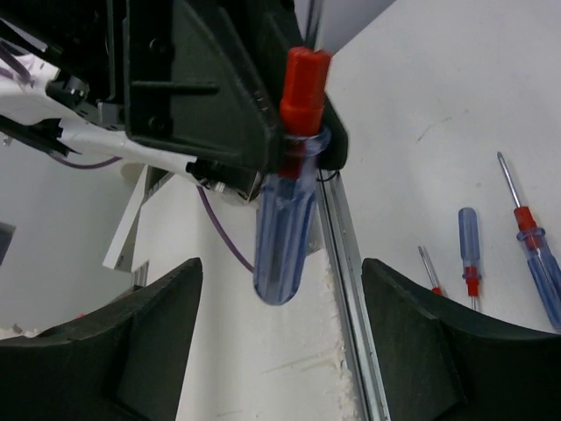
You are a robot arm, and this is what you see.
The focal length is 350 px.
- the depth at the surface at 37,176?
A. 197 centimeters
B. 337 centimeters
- A
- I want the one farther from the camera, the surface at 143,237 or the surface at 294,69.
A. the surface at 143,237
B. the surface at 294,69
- A
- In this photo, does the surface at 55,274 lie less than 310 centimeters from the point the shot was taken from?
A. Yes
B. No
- A
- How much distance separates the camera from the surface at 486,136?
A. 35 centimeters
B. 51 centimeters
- A
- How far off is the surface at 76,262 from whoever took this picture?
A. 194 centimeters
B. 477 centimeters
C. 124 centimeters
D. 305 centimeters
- A
